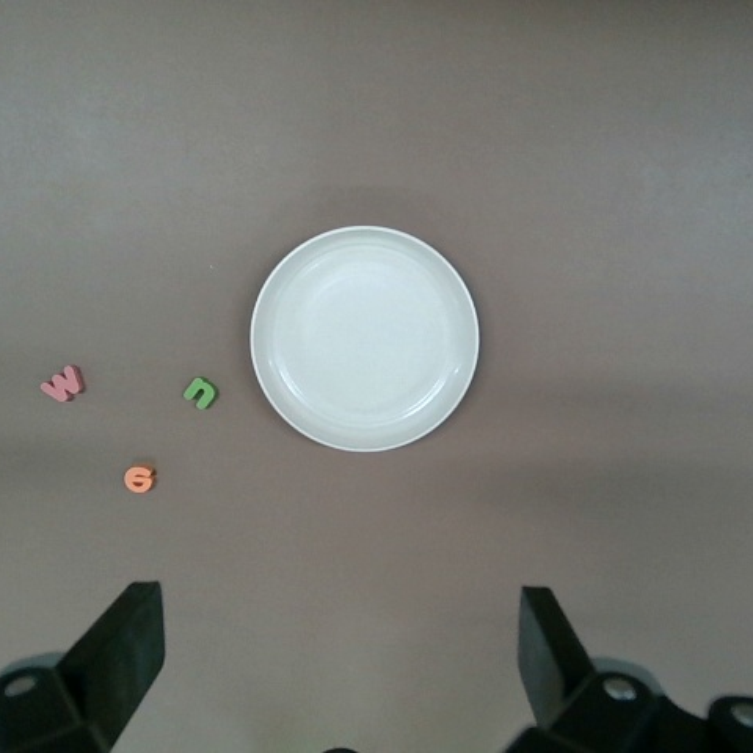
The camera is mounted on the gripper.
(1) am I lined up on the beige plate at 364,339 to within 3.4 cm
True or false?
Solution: false
